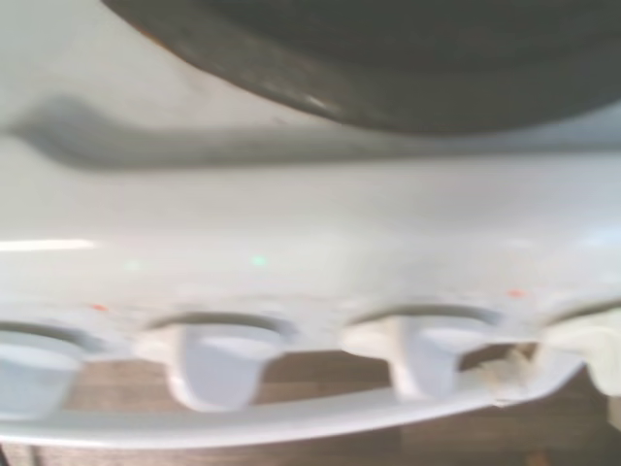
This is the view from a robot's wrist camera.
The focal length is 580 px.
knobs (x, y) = (218, 359)
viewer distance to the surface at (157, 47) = 14.6 cm.
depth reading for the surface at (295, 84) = 14.2 cm.
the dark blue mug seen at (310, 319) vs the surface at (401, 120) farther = Can't see any dark blue mug.
